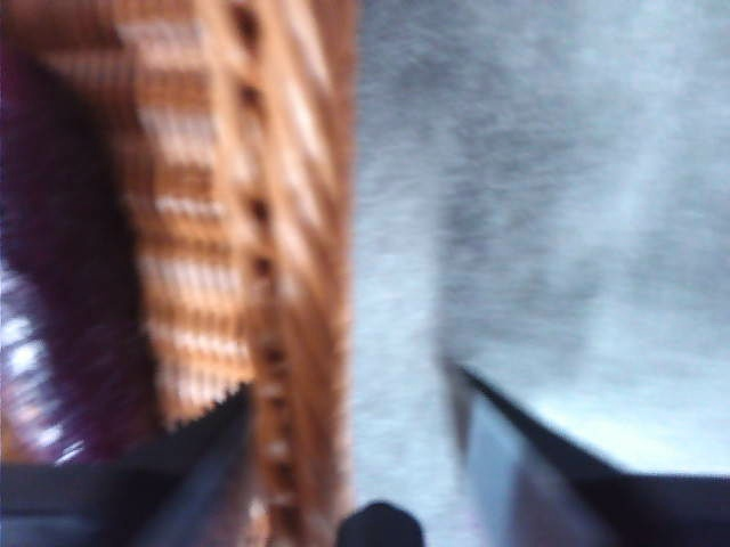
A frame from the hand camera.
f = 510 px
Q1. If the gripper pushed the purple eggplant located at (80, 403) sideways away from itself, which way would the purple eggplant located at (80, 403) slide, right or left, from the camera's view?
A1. left

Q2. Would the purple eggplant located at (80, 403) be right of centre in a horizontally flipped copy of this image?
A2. yes

